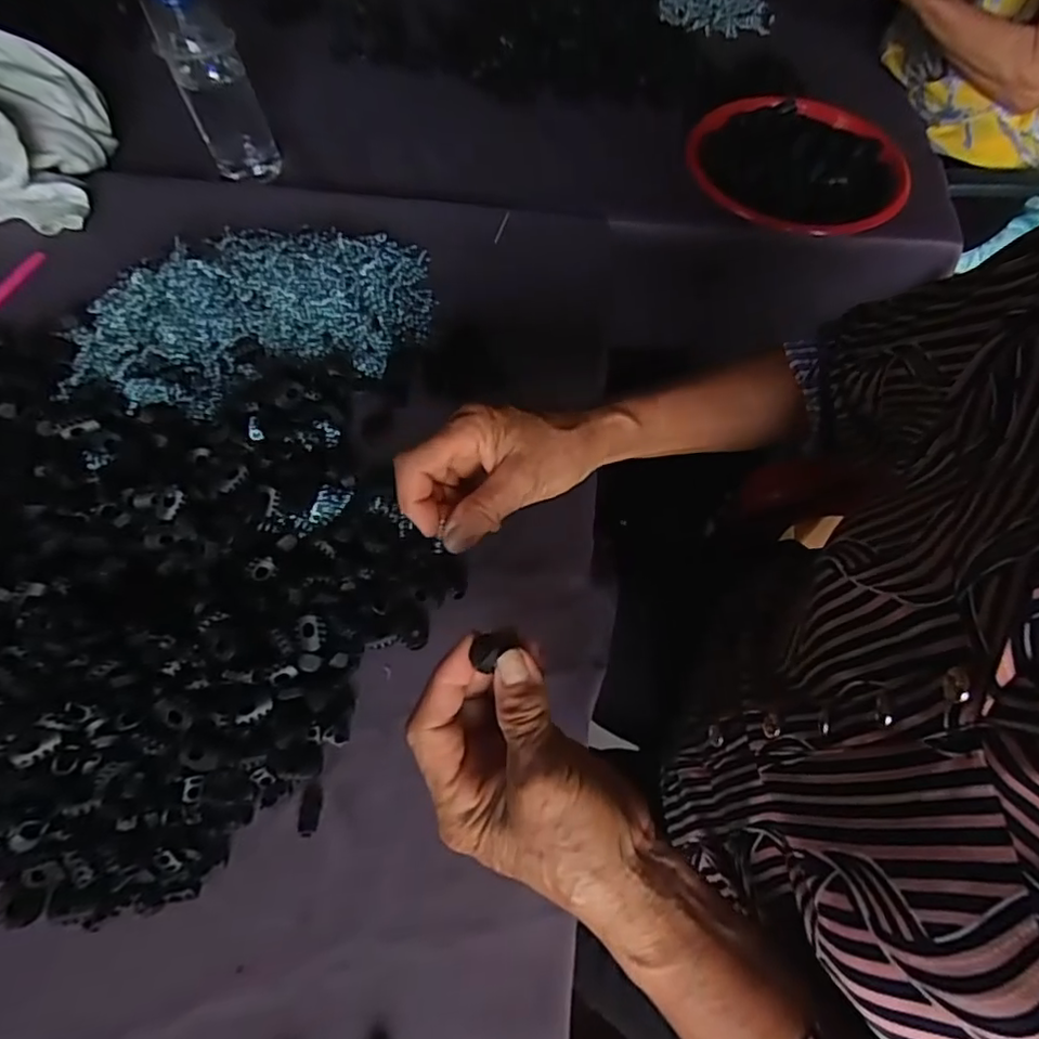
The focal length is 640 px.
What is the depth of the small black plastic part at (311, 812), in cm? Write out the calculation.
Edges: (315, 780), (305, 837)
Actual span: about 3.1 cm
Apparent span = sqrt((315 - 305)^2 + (837 - 780)^2) = 58 px
Distance from the camera = focal length * actual span / apparent span = 640 * 3.1 / 58 = 34.2 cm
